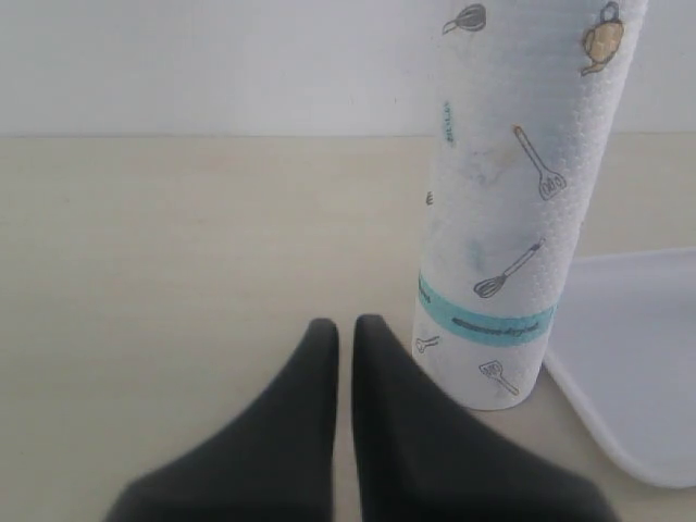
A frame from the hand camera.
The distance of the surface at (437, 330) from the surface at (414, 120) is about 16.3 in.
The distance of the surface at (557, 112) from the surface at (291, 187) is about 14.6 in.
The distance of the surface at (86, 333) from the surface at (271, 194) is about 9.1 in.
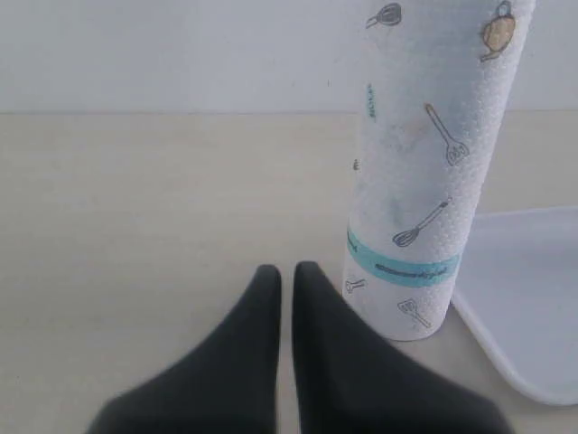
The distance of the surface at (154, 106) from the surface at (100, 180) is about 7.4 in.
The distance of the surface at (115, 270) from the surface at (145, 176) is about 6.2 in.
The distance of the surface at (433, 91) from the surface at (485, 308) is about 8.2 in.
